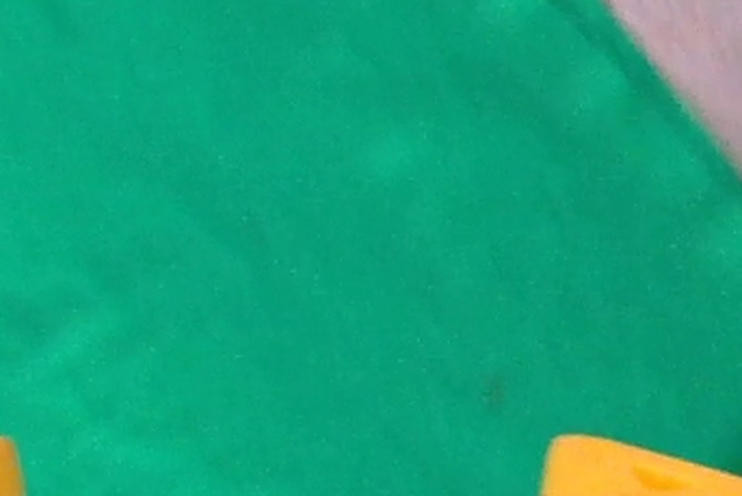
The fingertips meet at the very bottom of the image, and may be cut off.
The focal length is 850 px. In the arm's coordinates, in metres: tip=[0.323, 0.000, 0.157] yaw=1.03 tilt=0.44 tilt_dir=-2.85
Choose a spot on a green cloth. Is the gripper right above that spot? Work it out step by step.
Green cloth: at (206, 154)
Where the gripper would land: (453, 211)
Error right in the picture ≈ -0.070 m
Error up in the picture ≈ 0.012 m
Picture right, in the arm's axes = (cos(yaw), sin(yaw)) = (cos(1.03), sin(1.03)) = (0.515, 0.857)
Picture up, in the arm's axes = (-sin(yaw), cos(yaw)) = (-0.857, 0.515)
Move = error right * picture right + error up * picture up = -0.070 * (0.515, 0.857) + 0.012 * (-0.857, 0.515) = (-0.046, -0.054) m
New position = tip + move = (0.323, 0.000) + (-0.046, -0.054) = (0.277, -0.054) m
Distance to move = sqrt((-0.046)^2 + (-0.054)^2) = 0.071 m
Lined up (within 0.02 m)? 0.071 >= 0.02, so no
